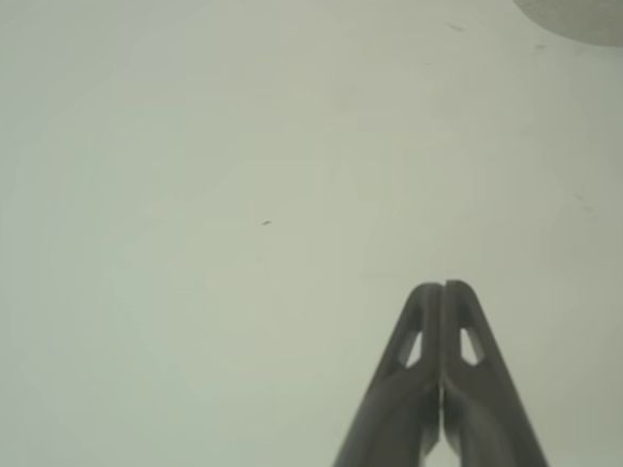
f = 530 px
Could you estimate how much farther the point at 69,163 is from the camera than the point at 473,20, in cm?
9.0 cm.
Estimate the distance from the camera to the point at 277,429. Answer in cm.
73.5 cm.
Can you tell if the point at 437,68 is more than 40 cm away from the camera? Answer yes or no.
Yes.
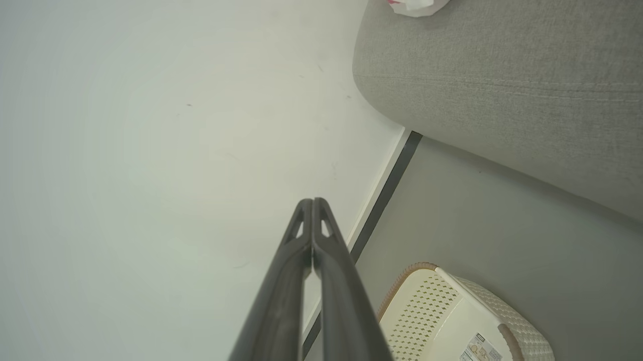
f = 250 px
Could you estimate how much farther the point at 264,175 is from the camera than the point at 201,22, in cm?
16.6 cm.
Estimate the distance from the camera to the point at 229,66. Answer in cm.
54.0 cm.
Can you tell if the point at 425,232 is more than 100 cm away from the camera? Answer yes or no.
No.
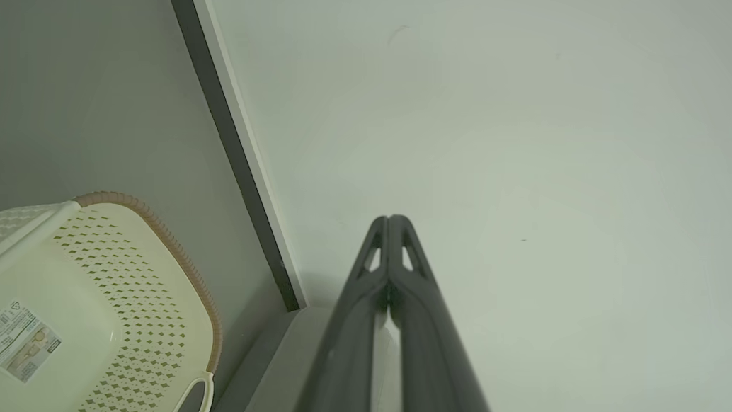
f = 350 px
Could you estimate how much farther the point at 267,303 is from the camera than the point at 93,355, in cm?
40.8 cm.
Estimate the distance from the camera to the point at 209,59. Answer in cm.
61.0 cm.
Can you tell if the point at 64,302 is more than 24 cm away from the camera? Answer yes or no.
Yes.
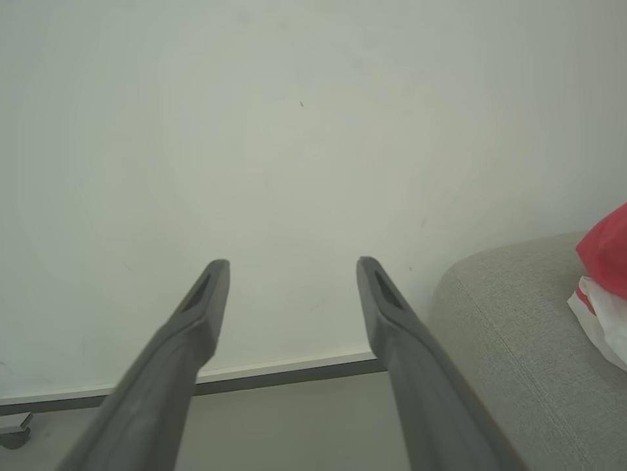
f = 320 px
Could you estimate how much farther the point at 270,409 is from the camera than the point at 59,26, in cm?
19.0 cm.
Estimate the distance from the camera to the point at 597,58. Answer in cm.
51.8 cm.
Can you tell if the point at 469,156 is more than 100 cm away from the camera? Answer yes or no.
No.
